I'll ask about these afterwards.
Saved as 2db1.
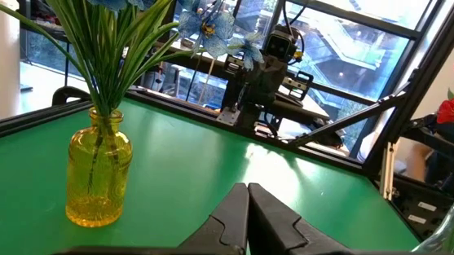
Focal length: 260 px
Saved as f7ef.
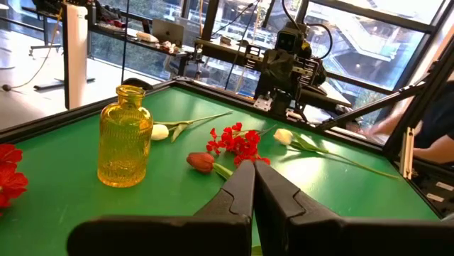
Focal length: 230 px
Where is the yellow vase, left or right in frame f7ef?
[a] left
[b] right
[a]
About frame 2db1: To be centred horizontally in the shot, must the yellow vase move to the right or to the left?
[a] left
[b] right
[b]
